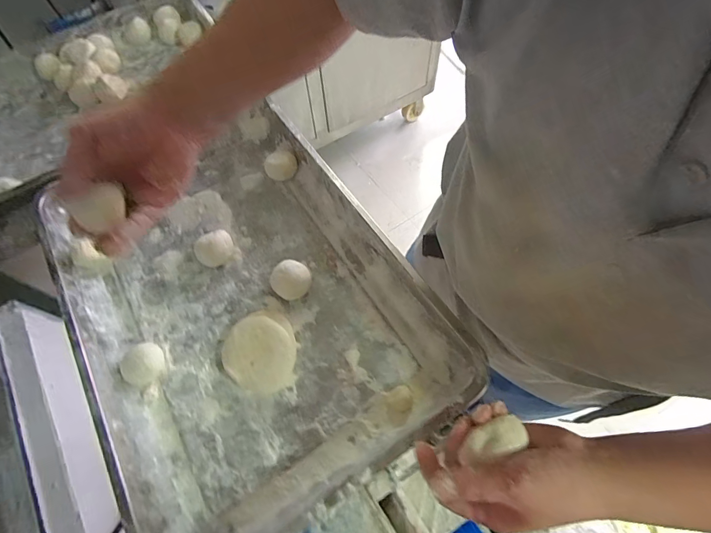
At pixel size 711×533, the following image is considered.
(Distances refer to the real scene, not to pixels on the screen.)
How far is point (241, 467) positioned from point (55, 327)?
0.987 meters

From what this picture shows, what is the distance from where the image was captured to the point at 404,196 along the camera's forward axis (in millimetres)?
1657

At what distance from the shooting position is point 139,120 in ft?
1.051

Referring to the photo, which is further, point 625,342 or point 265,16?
point 265,16

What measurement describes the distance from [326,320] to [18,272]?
54.1 centimetres

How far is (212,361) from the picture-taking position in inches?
18.77

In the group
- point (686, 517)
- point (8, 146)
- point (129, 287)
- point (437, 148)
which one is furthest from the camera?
point (437, 148)

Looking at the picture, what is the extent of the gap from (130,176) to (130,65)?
58.5cm

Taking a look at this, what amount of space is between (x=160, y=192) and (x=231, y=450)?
0.293 metres

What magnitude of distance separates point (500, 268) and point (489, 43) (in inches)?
7.05

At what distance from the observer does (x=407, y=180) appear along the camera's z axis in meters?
1.703

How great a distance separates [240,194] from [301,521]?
1.476 ft

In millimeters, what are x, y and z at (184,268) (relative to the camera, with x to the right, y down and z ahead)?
(-248, 4, 548)

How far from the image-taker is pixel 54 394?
997 mm

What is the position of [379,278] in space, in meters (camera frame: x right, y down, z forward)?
(0.034, 0.016, 0.522)

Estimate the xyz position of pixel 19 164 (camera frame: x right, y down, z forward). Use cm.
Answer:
(-58.0, -17.5, 65.3)

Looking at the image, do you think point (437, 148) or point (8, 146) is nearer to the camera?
point (8, 146)

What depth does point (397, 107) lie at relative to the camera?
1669 millimetres

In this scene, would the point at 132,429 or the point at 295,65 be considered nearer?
the point at 295,65

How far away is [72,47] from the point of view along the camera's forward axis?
0.724 m

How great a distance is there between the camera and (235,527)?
39.5 centimetres

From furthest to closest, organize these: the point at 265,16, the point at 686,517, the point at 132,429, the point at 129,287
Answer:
1. the point at 129,287
2. the point at 132,429
3. the point at 265,16
4. the point at 686,517

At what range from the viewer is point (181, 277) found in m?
0.543
